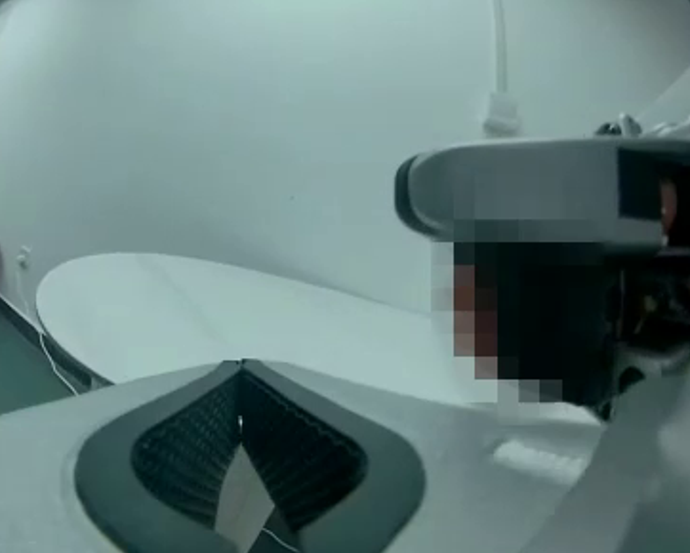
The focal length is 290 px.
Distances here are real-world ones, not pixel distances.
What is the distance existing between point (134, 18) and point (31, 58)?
0.87 meters

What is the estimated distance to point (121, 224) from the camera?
79.8 cm

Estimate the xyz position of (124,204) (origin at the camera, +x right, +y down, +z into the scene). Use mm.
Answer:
(-763, -235, 789)

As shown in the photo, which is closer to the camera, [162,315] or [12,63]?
[162,315]

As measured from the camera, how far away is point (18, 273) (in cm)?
83.6

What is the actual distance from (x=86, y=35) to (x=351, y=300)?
1649mm

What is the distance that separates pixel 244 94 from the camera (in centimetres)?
73.8

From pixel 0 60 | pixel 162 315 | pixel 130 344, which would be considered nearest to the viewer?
pixel 130 344

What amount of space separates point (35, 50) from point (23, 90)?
0.27 metres

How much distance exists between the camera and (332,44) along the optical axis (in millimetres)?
717

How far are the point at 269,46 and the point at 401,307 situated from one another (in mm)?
892

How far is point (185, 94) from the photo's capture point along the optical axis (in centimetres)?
73.3

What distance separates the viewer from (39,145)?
2.452 ft

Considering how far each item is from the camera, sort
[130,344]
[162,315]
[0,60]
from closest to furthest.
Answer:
1. [130,344]
2. [162,315]
3. [0,60]

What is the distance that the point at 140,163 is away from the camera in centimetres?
76.8

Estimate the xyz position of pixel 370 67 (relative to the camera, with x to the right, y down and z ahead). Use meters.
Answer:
(0.111, -0.594, 0.729)

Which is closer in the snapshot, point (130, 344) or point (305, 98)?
point (130, 344)

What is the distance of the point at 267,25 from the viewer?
0.70 meters

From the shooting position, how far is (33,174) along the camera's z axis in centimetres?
76.6

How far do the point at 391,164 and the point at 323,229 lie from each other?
259mm

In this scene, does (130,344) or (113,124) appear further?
(113,124)

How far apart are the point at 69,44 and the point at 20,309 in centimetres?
143.1

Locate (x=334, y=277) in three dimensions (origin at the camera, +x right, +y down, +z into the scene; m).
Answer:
(-0.028, 0.003, 0.816)
